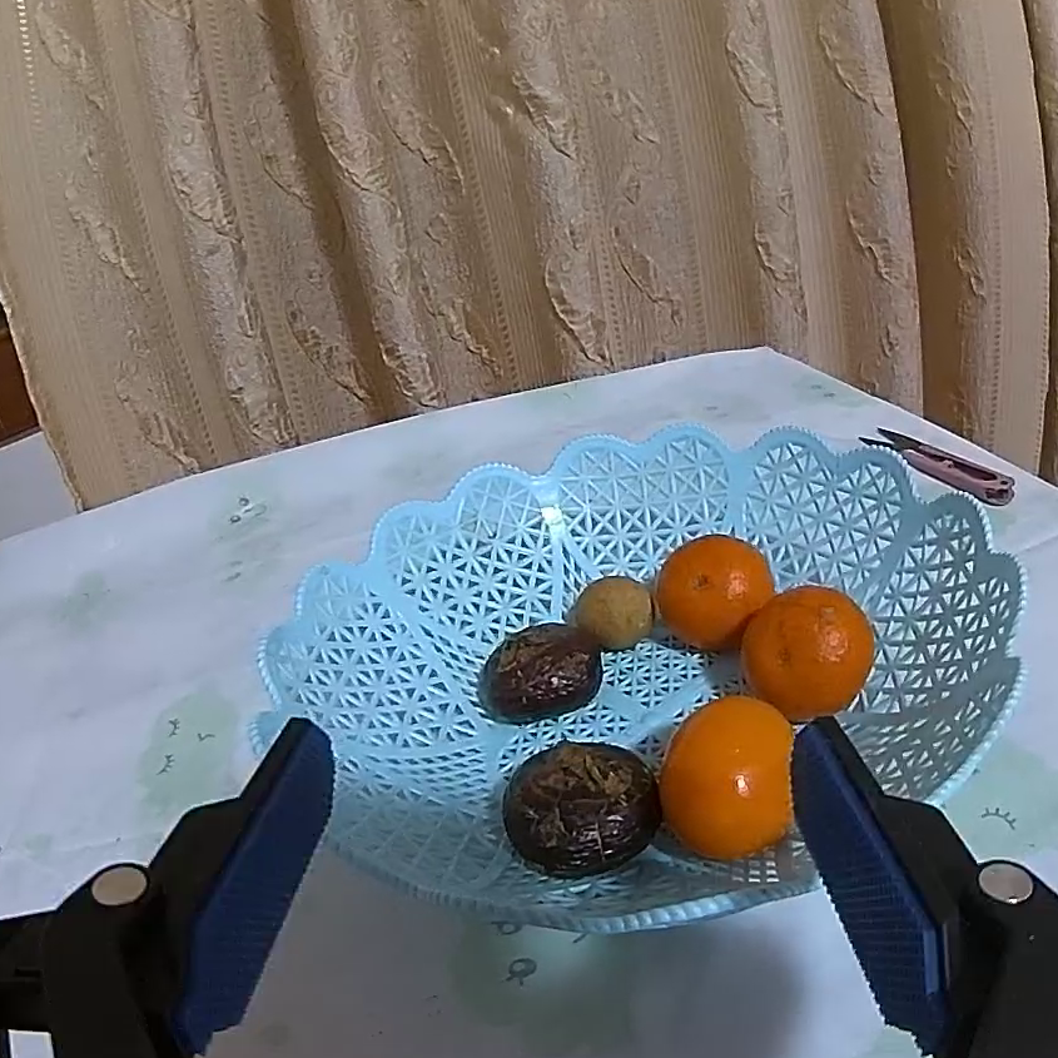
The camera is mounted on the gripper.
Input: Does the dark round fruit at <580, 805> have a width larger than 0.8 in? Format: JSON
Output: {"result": true}
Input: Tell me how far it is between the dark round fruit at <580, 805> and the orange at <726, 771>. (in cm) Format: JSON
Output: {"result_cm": 3.6}
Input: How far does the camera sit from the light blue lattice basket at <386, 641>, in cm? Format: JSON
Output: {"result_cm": 25.4}
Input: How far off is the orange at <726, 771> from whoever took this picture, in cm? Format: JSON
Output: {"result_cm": 17.0}
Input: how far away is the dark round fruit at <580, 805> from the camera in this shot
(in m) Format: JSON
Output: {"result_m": 0.178}
